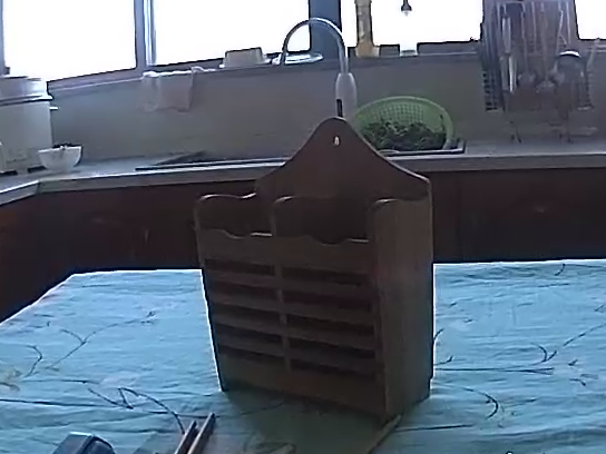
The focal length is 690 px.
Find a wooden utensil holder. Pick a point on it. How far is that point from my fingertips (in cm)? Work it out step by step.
Where the fingertips would meet: at (409, 428), depth: about 12.9 cm
Wooden utensil holder: at (318, 267), depth: about 41.5 cm
Forward = object depth - fingertip depth = 41.5 - 12.9 = 28.6 cm
Right of the fingertips: about -5.3 cm
Down from the fingertips: about -1.9 cm
Total distance = sqrt(forward^2 + right^2 + down^2) = sqrt(28.6^2 + (-5.3)^2 + (-1.9)^2) = 29.1 cm
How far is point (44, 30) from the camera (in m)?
2.25
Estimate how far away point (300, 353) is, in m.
0.44
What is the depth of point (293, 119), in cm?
203.7
